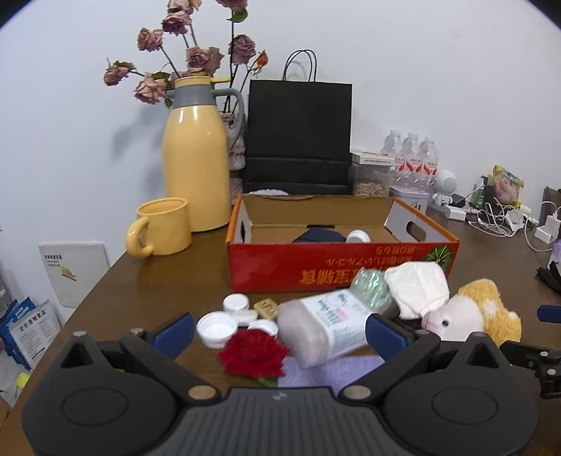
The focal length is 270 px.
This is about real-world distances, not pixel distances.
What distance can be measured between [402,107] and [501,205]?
0.521 m

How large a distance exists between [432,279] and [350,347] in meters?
0.146

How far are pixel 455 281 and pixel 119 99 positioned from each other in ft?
3.174

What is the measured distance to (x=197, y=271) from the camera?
37.2cm

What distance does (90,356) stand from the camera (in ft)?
0.203

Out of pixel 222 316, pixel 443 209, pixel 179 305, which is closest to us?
pixel 222 316

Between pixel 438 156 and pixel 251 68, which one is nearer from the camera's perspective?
pixel 251 68

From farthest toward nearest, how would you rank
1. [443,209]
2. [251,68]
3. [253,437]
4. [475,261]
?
[443,209]
[251,68]
[475,261]
[253,437]

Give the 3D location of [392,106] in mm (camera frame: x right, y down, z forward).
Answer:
(328, -370, 677)

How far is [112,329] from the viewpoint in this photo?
244 mm

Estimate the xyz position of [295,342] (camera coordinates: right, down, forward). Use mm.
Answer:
(14, 99, 214)

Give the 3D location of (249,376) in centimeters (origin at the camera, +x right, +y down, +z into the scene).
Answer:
(-2.8, 13.0, 20.5)

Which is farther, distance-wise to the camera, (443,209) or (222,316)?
(443,209)

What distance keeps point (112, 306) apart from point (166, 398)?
310 millimetres

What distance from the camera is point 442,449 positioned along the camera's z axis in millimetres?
30

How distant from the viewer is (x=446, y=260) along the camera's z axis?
1.073 ft

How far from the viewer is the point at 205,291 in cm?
32.7

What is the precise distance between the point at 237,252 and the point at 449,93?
33.17 inches

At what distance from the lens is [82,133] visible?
666 millimetres

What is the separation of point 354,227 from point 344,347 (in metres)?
0.358

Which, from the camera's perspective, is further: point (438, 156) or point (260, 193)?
point (438, 156)

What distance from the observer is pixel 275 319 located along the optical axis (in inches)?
10.49

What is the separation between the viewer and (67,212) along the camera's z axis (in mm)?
759
